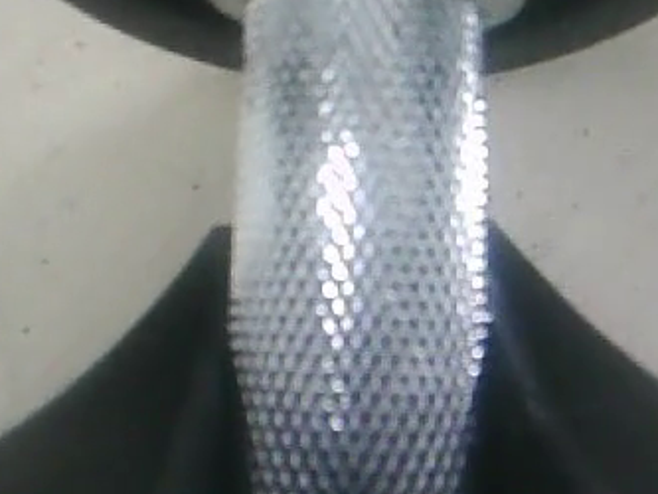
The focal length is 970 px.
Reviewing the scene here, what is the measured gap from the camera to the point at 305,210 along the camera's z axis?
0.09 metres

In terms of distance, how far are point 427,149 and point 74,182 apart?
0.256 ft

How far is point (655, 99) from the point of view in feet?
0.45

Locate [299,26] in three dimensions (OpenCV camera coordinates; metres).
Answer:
(-0.003, -0.020, 0.087)

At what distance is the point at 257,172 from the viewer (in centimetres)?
9.0

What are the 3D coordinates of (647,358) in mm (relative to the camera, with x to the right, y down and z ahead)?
(43, 15, 133)

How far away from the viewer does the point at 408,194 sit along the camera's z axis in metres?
0.09

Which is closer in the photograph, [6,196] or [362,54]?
[362,54]

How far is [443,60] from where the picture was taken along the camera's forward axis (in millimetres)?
88

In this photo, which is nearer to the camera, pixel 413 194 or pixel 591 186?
pixel 413 194

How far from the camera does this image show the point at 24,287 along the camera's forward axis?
0.15 meters

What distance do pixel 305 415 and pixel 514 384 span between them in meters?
0.02

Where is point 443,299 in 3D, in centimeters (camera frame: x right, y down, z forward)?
(1.0, 0.5, 8.7)

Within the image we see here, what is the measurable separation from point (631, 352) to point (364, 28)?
0.229 ft

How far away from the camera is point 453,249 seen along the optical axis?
0.09 m

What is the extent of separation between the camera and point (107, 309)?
0.14 metres

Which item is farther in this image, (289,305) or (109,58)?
(109,58)

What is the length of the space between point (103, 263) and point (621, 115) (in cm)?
7.8

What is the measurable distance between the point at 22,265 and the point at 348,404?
8.0 centimetres

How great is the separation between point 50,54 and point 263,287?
0.08 m

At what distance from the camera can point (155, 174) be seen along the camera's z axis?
0.481 feet
